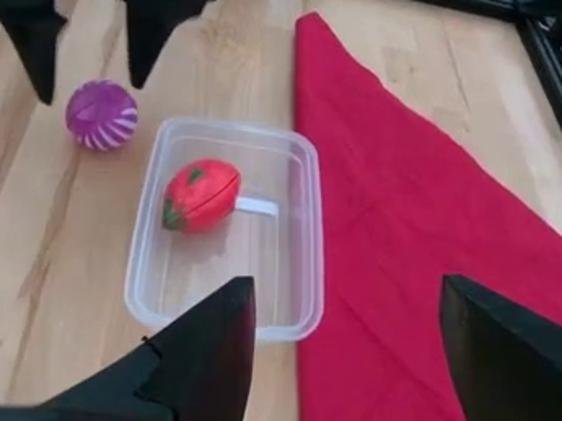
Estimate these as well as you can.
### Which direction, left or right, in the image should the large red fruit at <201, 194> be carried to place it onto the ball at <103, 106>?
Left.

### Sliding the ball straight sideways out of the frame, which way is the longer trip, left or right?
Right.

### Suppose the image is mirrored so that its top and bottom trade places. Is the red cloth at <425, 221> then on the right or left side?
Right.

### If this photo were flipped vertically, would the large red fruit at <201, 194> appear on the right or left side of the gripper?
Left.

